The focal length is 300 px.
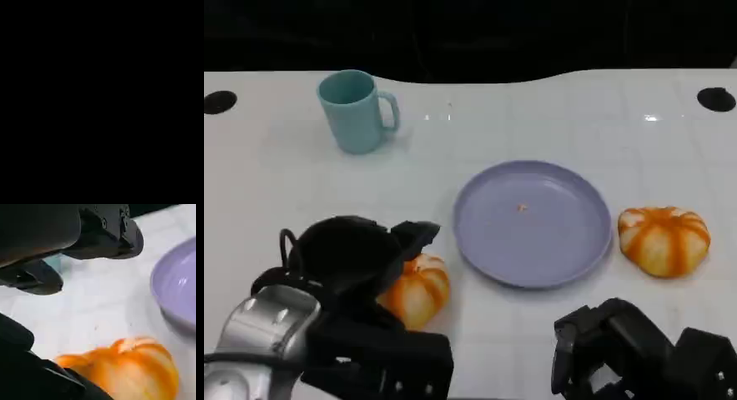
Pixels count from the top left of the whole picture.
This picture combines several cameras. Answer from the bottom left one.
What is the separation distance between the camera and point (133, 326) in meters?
0.298

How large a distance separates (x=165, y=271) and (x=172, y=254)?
25 millimetres

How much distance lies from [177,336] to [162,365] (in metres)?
0.084

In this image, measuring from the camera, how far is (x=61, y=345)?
12.04 inches

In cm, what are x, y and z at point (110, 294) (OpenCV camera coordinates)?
(1.4, -0.9, 36.1)

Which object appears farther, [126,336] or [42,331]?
[42,331]

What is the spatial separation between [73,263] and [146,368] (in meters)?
0.307

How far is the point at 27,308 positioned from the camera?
0.391m

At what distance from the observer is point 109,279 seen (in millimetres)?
392

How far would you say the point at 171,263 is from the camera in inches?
13.24

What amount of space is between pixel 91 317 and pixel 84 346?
0.152ft

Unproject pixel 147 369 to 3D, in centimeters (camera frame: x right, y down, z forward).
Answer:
(3.1, 4.3, 18.6)

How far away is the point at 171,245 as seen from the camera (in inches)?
16.62

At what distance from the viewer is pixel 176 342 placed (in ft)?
0.864

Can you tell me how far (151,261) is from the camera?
40.0 centimetres
